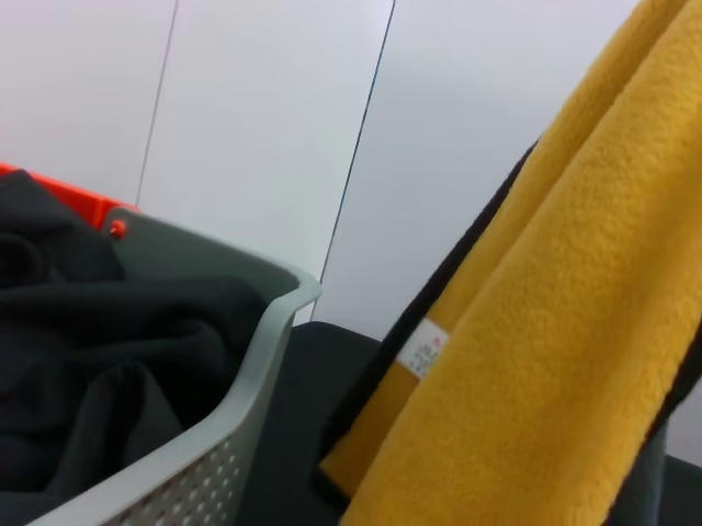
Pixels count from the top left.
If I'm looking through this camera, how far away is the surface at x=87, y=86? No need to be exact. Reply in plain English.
The surface at x=87, y=86 appears at a camera distance of 46cm.
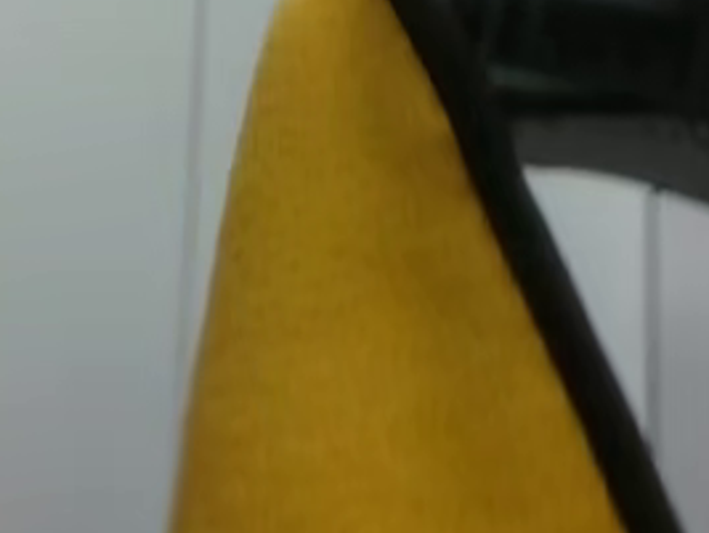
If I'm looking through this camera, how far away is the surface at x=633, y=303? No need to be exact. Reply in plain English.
The surface at x=633, y=303 appears at a camera distance of 90cm.
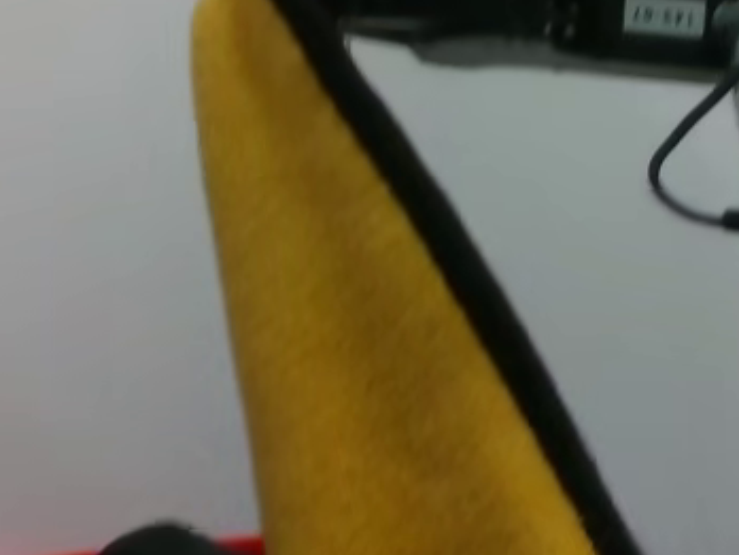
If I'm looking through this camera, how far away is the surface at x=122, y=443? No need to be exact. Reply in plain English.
The surface at x=122, y=443 appears at a camera distance of 55cm.
